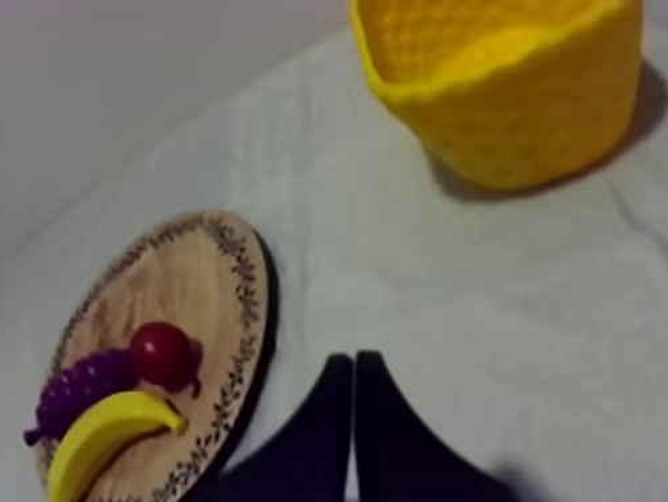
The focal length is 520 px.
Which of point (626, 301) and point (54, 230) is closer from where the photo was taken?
point (626, 301)

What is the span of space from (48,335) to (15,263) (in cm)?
30.6

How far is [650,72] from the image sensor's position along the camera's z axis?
315 mm

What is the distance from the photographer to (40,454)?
1.343ft

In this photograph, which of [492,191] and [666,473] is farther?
[492,191]

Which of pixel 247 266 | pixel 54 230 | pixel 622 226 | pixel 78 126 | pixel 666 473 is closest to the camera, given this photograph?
pixel 666 473

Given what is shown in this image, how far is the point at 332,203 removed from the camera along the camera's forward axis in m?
0.407

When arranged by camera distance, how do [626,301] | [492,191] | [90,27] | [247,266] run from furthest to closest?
[90,27] > [247,266] > [492,191] > [626,301]

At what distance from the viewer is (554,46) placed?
21.9cm

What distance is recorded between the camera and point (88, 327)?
48.9cm

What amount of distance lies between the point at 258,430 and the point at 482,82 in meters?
0.243

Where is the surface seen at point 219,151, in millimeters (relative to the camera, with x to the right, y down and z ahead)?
(-129, -111, 563)

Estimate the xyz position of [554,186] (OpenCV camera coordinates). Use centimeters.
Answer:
(13.9, -4.1, 30.6)

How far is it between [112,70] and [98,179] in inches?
7.34

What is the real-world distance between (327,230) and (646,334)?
0.240 m

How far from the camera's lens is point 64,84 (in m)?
0.600

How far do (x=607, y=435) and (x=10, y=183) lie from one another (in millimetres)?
835

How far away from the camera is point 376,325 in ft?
1.037

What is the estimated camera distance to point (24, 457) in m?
0.432

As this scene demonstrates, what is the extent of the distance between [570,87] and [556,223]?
0.086 meters

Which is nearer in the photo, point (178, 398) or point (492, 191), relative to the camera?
point (492, 191)

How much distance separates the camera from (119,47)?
57.5 cm

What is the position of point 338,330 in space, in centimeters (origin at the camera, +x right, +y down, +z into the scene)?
(0.2, 5.1, 32.9)
